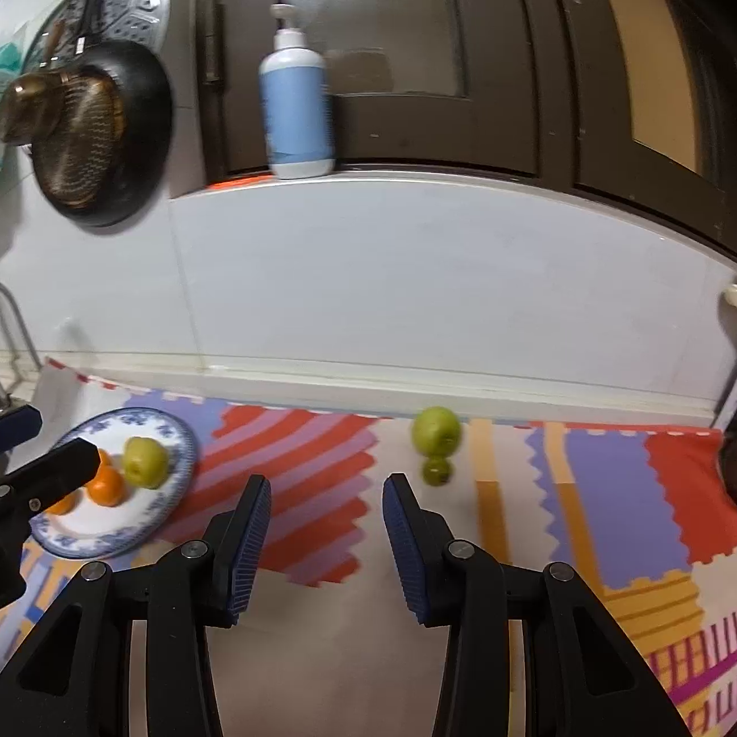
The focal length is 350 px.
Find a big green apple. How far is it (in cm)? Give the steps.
Pixel: (435, 429)
Opposite edges: (411, 432), (461, 432)
Size in pixels = 461 - 411 = 50 px
True size ≈ 4.7 cm
Distance from the camera = focal length × true size / size in pixels = 350 × 4.7 / 50 = 32.9 cm
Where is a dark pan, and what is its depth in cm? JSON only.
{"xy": [123, 140], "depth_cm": 21.9}
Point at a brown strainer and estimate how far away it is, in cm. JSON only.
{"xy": [76, 146], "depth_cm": 21.9}
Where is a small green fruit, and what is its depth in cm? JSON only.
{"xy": [437, 471], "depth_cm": 28.8}
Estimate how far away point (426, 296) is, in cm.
30.4
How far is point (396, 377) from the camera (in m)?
0.358
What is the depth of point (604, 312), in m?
0.261
